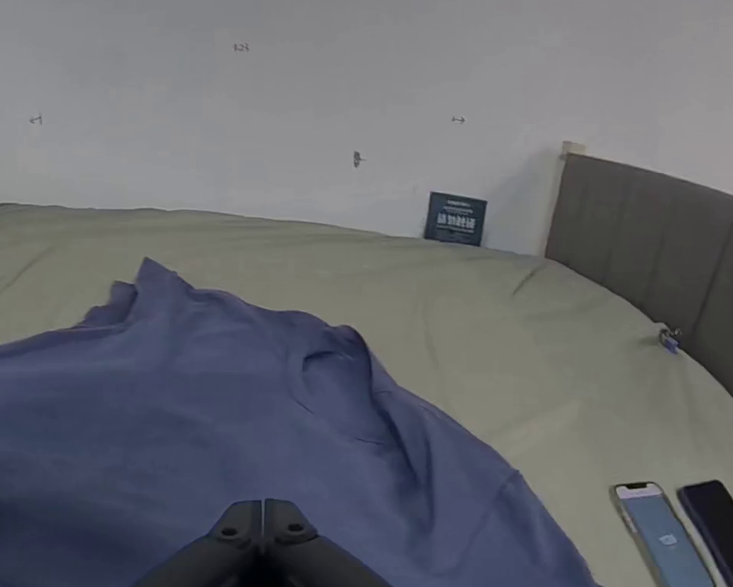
The actual distance between the shirt near x=165, y=448 and the point at x=28, y=557 is close to 13.8cm.
The estimated depth of the point at x=332, y=141 from the camera is 116.2cm.
In camera coordinates, the shirt near x=165, y=448 has a depth of 30.0cm.
The scene depth at the point at x=541, y=156 is 123.9cm.
The camera sees the point at x=353, y=208 at a depth of 123.8cm.
From the viewpoint of this photo, the point at x=491, y=178 is 124.9cm away.
